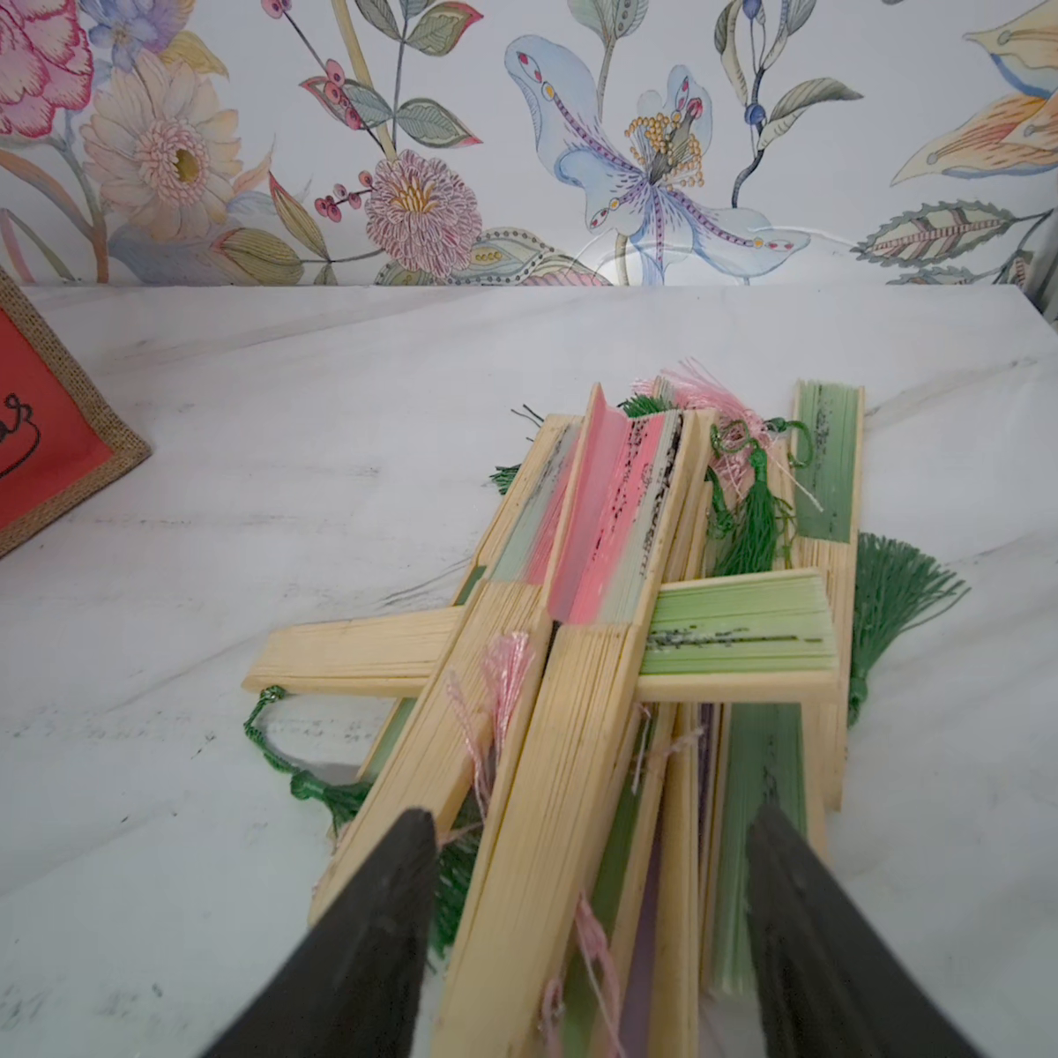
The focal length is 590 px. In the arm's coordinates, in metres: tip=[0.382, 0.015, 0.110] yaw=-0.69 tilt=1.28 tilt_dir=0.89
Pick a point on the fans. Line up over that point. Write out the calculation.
Fans: pixel (603, 642)
Spot straight below the gripper: (600, 951)
Offset right in the image ≈ 0.002 m
Offset up in the image ≈ 0.068 m
Image right, in the arm's axes = (cos(yaw), sin(yaw)) = (cos(-0.69), sin(-0.69)) = (0.771, -0.637)
Image up, in the arm's axes = (-sin(yaw), cos(yaw)) = (0.637, 0.771)
Move = offset right × image right + offset up × image up = 0.002 × (0.771, -0.637) + 0.068 × (0.637, 0.771) = (0.045, 0.051) m
New position = tip + move = (0.382, 0.015) + (0.045, 0.051) = (0.427, 0.066) m
Length of the move = √(0.045² + 0.051²) = 0.068 m
Lined up before the move (within 0.02 m)? 0.068 ≥ 0.02, so no
